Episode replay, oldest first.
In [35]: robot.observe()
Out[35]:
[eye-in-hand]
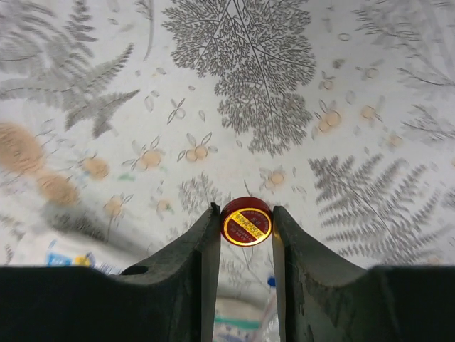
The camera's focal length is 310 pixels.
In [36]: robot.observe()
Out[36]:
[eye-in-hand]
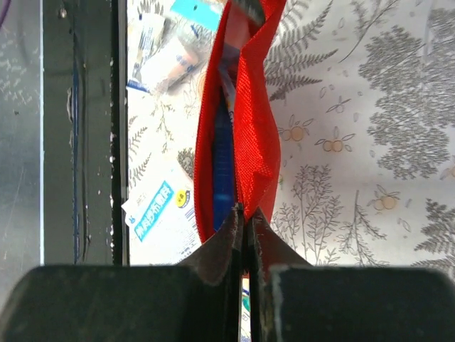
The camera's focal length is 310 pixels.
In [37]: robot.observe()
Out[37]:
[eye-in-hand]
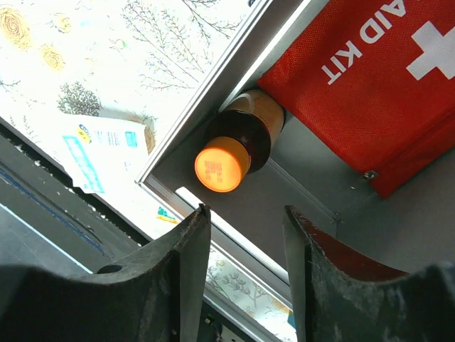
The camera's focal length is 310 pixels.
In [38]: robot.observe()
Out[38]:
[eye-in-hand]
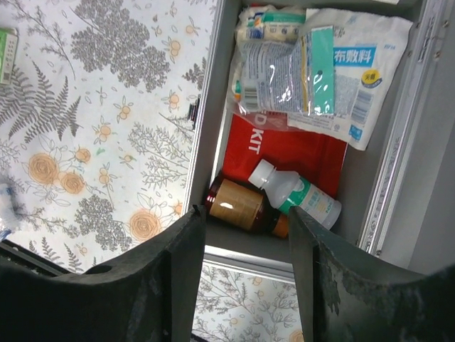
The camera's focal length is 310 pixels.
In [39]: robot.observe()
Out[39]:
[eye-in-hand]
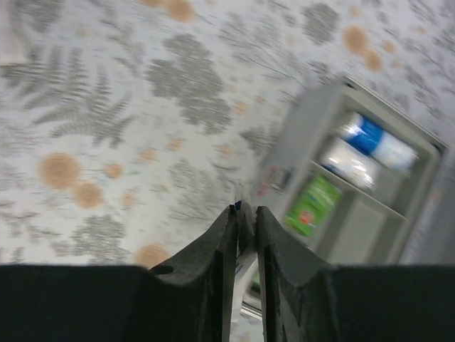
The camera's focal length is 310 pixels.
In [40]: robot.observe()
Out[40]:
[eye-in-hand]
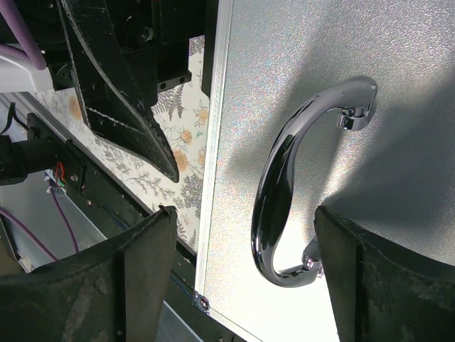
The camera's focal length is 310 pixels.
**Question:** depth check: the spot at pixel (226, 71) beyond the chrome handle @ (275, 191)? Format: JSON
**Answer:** {"result": true}

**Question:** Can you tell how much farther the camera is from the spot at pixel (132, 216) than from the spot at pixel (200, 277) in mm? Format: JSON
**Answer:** {"result_mm": 327}

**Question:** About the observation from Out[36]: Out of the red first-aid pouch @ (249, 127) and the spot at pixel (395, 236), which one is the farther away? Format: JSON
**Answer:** {"result": "spot at pixel (395, 236)"}

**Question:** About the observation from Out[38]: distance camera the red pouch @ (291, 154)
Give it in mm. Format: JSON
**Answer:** {"result_mm": 340}

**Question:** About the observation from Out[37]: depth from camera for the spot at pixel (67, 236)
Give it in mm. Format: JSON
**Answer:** {"result_mm": 438}

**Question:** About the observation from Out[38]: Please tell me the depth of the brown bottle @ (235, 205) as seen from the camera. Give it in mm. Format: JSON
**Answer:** {"result_mm": 334}

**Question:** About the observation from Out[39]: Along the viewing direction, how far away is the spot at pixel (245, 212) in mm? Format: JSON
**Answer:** {"result_mm": 143}

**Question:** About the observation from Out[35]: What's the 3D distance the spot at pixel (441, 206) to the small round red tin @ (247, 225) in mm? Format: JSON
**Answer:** {"result_mm": 198}

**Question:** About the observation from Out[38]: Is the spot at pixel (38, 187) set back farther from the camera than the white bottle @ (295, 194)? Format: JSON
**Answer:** {"result": true}

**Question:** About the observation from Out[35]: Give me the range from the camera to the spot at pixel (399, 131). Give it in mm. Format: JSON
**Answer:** {"result_mm": 211}

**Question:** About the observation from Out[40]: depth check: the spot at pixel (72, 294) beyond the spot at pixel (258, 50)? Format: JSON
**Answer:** {"result": false}

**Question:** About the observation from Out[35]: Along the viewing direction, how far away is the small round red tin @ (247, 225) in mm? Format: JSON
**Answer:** {"result_mm": 140}

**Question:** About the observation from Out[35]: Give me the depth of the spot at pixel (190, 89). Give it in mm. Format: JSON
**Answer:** {"result_mm": 204}

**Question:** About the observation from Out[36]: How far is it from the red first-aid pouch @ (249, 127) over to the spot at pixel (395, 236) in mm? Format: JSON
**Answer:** {"result_mm": 168}

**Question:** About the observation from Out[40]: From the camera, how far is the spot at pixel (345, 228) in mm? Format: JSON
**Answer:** {"result_mm": 106}

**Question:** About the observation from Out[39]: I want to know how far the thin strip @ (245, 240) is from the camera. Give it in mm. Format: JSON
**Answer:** {"result_mm": 138}

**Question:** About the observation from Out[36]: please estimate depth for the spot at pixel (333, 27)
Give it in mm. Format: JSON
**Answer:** {"result_mm": 258}

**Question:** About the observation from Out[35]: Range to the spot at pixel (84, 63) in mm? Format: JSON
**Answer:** {"result_mm": 199}

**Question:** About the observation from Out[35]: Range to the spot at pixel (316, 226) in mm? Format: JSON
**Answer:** {"result_mm": 257}

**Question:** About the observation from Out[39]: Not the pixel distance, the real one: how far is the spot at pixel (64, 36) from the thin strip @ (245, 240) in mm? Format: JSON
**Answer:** {"result_mm": 346}

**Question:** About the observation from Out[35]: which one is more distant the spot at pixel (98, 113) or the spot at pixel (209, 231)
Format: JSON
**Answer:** {"result": "spot at pixel (98, 113)"}

